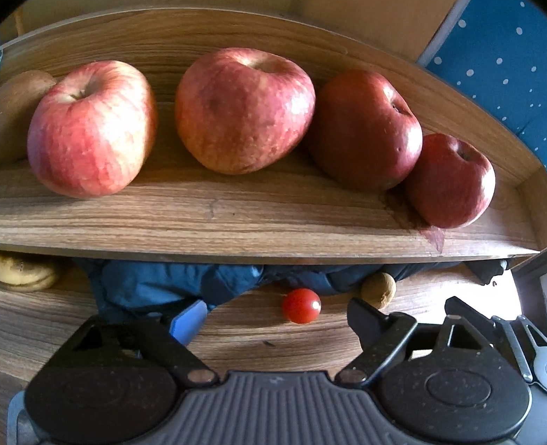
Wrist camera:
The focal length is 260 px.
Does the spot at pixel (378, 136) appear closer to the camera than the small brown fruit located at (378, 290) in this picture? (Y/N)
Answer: Y
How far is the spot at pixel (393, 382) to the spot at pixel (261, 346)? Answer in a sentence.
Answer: Taking depth into account, the spot at pixel (393, 382) and the spot at pixel (261, 346) are 4.6 inches apart.
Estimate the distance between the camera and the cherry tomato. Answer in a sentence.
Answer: The estimated depth of the cherry tomato from the camera is 6.2 inches.
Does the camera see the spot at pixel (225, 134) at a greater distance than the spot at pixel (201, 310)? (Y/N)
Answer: N
